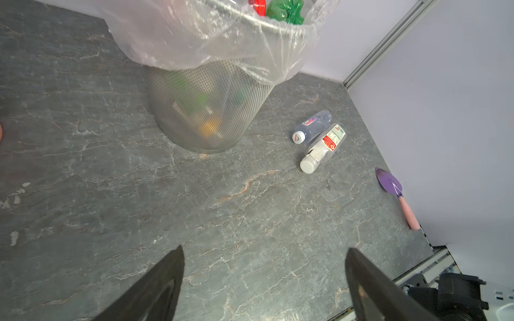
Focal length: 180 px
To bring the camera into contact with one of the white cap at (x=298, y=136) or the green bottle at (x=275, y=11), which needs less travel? the green bottle
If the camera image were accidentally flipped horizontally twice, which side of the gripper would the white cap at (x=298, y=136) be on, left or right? right
